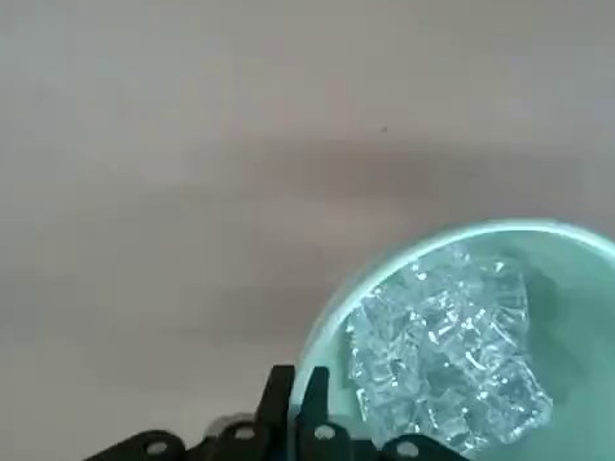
Q: How far away does the point at (572, 56) sit from the point where this was shot, in centimeters?
A: Roughly 27.4 cm from the viewpoint.
Q: I want to know how far the point at (234, 96) is from the camera. I need it in centimeters.
A: 26.8 cm from the camera.
Q: Compare the point at (591, 365) with the point at (7, 368): which one is closer to the camera?
A: Closer: the point at (591, 365)
Q: How far does the point at (25, 22) lie from the point of view of this shot, in centimeters?
A: 25.5 cm, roughly.
Q: How far into the scene is the point at (148, 97), counting from the camera, in centimeters?
A: 26.6 cm.
Q: How distant is the point at (572, 56) from the point at (402, 127), in centimeters?
A: roughly 10.5 cm
Q: Estimate depth: the point at (402, 127). I need it in centimeters.
A: 27.7 cm.
Q: The point at (591, 365) is how far from the point at (25, 22), in centimeters?
A: It's about 29.8 cm.
